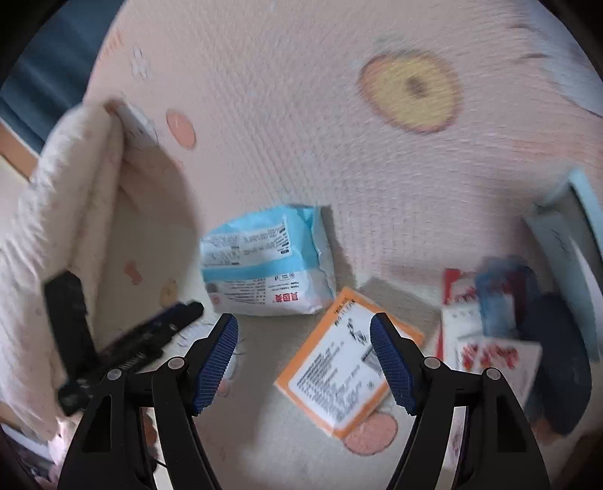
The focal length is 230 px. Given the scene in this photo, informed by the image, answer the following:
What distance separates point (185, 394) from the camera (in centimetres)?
5.9

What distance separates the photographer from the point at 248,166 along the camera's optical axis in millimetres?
240

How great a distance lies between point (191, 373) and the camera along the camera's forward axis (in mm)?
68

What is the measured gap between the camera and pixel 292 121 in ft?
0.581

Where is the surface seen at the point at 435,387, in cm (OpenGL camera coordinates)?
(4.4, -4.4, -5.7)

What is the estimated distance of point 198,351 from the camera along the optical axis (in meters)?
0.080

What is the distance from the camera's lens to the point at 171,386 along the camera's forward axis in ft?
0.190

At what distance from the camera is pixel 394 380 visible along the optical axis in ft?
0.254

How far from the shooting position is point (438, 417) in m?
0.045

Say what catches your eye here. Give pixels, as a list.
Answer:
- orange-edged white box [346, 369]
- folded cream blanket [64, 226]
- light blue case [573, 233]
- dark blue pouch [557, 369]

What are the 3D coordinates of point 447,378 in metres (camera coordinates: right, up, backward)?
(0.050, -0.043, -0.059)
